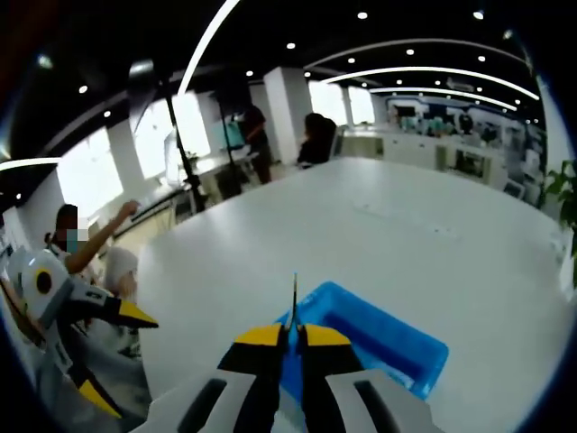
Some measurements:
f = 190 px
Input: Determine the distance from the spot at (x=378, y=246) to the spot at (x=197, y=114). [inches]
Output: 163.2
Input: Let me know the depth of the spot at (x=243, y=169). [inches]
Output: 86.5
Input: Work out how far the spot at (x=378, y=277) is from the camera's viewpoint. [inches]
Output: 11.0
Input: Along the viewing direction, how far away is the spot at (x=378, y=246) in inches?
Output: 13.5
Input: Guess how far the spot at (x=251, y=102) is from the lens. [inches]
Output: 57.4
